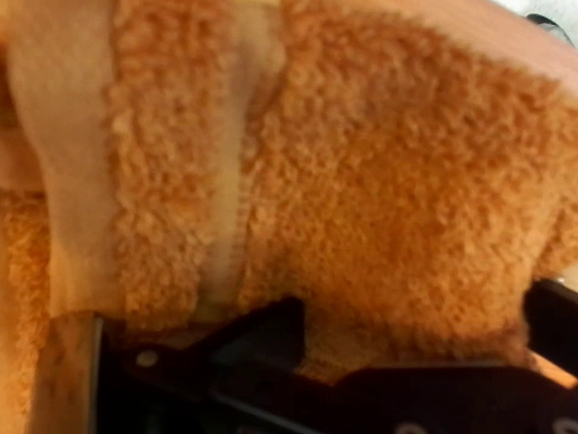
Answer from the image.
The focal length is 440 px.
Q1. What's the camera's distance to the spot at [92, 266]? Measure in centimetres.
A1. 10.7 centimetres from the camera.

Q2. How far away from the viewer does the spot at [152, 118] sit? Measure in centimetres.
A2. 9.4 centimetres, roughly.

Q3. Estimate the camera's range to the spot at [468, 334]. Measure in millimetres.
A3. 105 millimetres or so.

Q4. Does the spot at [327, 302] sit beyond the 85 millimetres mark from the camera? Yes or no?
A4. Yes.

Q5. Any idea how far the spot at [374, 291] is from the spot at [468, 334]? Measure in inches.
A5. The distance is about 1.0 inches.

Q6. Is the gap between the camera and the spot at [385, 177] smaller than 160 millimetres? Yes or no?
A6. Yes.

